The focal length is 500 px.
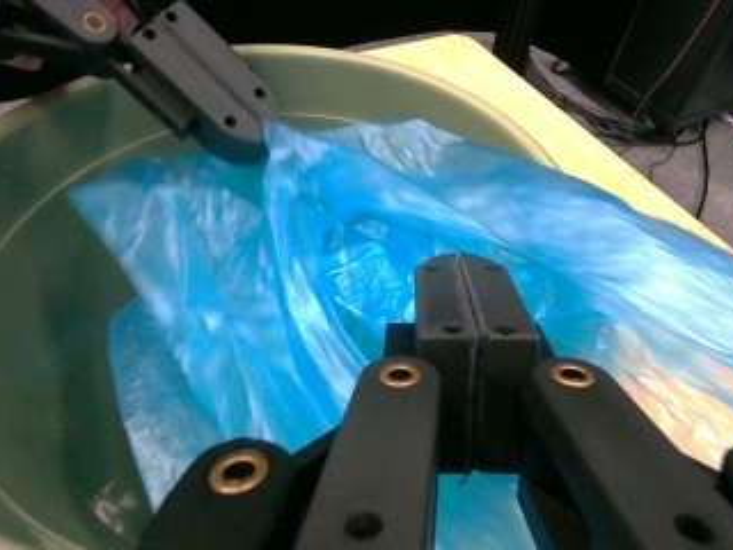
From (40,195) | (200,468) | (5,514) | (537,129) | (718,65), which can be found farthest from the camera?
(718,65)

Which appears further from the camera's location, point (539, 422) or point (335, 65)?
point (335, 65)

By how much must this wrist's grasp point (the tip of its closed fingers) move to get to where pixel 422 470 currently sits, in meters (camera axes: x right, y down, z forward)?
(-0.012, 0.015, -0.057)

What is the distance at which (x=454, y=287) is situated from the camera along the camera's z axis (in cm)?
9.4

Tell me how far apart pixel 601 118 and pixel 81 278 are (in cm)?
171.5

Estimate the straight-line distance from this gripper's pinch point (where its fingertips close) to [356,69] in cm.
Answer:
15.3

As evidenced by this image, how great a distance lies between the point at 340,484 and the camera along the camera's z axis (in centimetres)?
5.3

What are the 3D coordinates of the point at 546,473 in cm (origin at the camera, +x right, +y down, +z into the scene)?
(2.5, 2.7, 6.7)

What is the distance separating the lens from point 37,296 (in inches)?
7.70

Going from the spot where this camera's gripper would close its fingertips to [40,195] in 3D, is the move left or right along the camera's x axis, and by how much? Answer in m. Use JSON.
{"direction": "left", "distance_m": 0.142}

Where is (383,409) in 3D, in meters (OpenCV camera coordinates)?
(0.002, 0.017, 0.065)

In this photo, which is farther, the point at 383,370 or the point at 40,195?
the point at 40,195

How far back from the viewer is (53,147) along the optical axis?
20.0 centimetres

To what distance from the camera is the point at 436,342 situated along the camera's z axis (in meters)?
0.08

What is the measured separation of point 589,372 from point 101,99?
213 mm

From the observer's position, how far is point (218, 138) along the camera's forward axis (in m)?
0.14

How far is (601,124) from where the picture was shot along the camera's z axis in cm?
157.5

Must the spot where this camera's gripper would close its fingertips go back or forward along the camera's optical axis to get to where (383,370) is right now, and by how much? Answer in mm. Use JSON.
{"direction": "back", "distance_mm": 38}

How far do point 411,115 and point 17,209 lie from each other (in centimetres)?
15.9

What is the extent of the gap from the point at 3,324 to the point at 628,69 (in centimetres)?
168.3

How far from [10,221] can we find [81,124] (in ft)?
0.15

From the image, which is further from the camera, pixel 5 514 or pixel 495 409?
pixel 5 514

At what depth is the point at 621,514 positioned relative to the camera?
46 mm

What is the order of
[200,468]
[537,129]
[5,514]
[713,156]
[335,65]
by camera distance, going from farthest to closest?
[713,156], [537,129], [335,65], [5,514], [200,468]

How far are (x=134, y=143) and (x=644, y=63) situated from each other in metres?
1.59

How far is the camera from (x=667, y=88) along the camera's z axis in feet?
4.62

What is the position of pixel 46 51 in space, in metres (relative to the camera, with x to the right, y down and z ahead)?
(-0.082, -0.058, 0.135)
